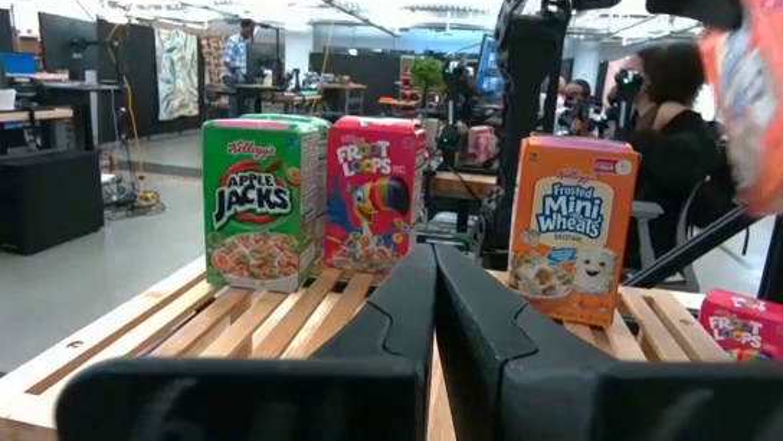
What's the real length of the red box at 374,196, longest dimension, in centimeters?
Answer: Best guess, 13.0 centimetres.
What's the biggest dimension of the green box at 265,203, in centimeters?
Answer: Around 12.6 centimetres, longest side.
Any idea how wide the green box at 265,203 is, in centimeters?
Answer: Maybe 8.7 centimetres.
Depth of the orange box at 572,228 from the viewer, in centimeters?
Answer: About 31.1 centimetres from the camera.
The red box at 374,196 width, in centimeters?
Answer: Somewhere near 7.4 centimetres.
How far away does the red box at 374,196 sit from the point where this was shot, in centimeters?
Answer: About 37.8 centimetres from the camera.
